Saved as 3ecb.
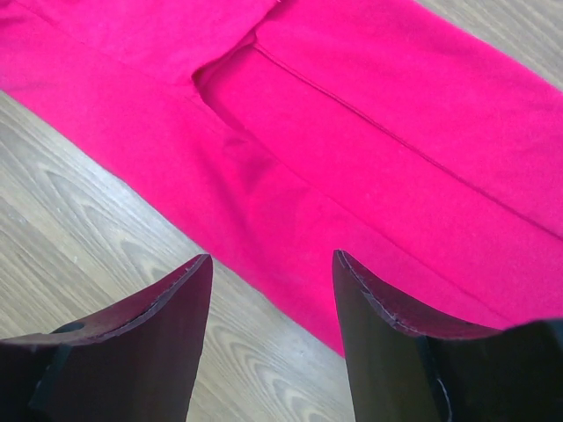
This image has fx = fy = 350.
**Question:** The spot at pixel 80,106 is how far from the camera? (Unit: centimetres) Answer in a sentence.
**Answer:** The camera depth at the spot at pixel 80,106 is 28.0 centimeters.

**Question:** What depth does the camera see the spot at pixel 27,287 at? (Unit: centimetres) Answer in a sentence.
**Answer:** From the lens, the spot at pixel 27,287 is about 30.3 centimeters away.

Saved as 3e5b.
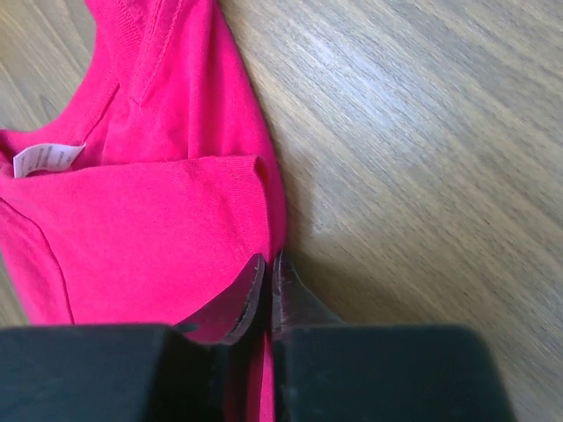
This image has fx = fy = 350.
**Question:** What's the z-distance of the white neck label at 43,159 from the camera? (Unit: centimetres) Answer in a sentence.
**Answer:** The white neck label at 43,159 appears at a camera distance of 20.6 centimeters.

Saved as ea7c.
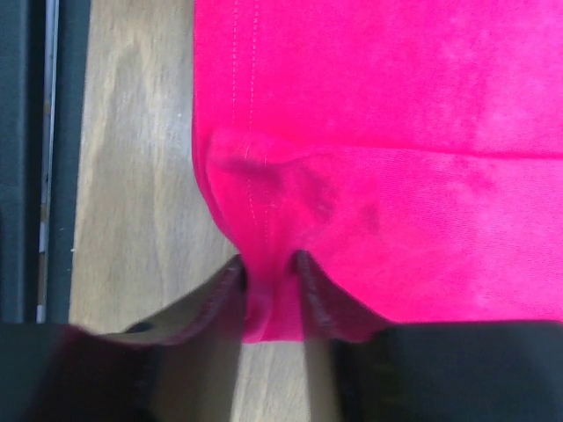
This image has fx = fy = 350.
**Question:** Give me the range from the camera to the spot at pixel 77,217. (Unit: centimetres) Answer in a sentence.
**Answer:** The camera is separated from the spot at pixel 77,217 by 14.5 centimeters.

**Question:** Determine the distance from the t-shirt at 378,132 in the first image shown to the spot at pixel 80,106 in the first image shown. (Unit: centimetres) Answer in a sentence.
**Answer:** The actual distance between the t-shirt at 378,132 in the first image shown and the spot at pixel 80,106 in the first image shown is close to 24.0 centimeters.

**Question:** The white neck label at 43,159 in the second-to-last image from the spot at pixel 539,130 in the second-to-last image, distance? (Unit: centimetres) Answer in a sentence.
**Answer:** The distance separating the white neck label at 43,159 in the second-to-last image and the spot at pixel 539,130 in the second-to-last image is roughly 24.3 centimeters.

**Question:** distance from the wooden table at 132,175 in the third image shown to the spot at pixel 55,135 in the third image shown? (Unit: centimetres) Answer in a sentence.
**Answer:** The wooden table at 132,175 in the third image shown and the spot at pixel 55,135 in the third image shown sit about 3.7 centimeters from each other.

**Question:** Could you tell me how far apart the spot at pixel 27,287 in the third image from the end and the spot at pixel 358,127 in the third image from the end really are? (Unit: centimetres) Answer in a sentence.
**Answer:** The spot at pixel 27,287 in the third image from the end and the spot at pixel 358,127 in the third image from the end are 31.6 centimeters apart.

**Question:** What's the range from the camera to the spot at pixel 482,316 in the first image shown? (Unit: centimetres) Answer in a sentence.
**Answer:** The spot at pixel 482,316 in the first image shown has a depth from the camera of 26.7 centimeters.

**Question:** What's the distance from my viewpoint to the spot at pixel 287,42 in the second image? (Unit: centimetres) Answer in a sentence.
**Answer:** The distance from the camera to the spot at pixel 287,42 in the second image comes out to 13.7 centimeters.

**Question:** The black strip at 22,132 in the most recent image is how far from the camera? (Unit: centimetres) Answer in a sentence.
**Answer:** The image puts the black strip at 22,132 in the most recent image at a depth of 13.7 centimeters.

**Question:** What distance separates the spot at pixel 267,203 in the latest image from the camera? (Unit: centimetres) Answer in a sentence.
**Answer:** Measured from the camera, the spot at pixel 267,203 in the latest image is 13.7 centimeters away.

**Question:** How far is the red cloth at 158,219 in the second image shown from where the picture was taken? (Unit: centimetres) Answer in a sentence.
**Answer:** The red cloth at 158,219 in the second image shown lies at roughly 17.6 centimeters from the camera.

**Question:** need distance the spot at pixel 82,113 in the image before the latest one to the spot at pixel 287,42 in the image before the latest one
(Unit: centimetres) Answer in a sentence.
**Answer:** The distance from the spot at pixel 82,113 in the image before the latest one to the spot at pixel 287,42 in the image before the latest one is 13.6 centimeters.

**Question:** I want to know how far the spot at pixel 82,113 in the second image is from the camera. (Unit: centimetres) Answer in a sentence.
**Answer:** The camera is separated from the spot at pixel 82,113 in the second image by 20.2 centimeters.

